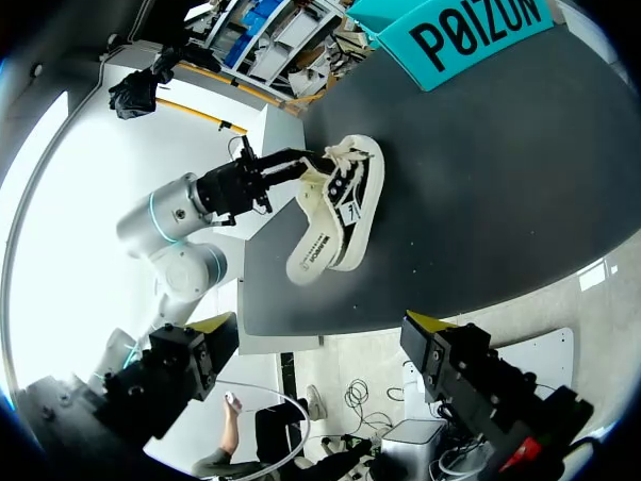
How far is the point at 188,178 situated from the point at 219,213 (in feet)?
0.260

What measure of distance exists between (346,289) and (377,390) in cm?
101.0

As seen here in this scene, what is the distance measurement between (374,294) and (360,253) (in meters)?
0.070

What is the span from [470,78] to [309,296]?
0.542 meters

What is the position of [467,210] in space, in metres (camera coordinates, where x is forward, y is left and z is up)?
(0.251, -0.196, 0.040)

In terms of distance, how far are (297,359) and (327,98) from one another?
170.3 centimetres

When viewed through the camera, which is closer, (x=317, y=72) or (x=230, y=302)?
(x=230, y=302)

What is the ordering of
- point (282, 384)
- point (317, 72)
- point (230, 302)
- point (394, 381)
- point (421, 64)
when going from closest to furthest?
point (421, 64)
point (394, 381)
point (230, 302)
point (282, 384)
point (317, 72)

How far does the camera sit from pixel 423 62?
0.857ft

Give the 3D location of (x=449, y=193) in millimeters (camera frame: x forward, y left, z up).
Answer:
(275, -183, 67)

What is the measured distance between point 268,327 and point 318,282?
9.71 inches

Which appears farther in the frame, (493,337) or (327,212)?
(493,337)

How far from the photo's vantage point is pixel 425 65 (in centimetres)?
26.7

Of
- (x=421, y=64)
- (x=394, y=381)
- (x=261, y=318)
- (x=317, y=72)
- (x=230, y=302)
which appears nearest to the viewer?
(x=421, y=64)

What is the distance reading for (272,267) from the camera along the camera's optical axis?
2.047ft

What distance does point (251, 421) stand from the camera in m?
1.263

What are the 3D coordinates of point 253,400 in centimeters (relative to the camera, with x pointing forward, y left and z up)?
(134.9, 51.2, -123.1)

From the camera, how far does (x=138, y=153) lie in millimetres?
1231

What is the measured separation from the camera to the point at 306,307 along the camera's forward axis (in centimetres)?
47.3

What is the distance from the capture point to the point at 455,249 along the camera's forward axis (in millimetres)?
258

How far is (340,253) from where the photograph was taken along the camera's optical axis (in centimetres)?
34.6

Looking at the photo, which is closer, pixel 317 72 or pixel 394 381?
pixel 394 381

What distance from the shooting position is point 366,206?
34.5 cm
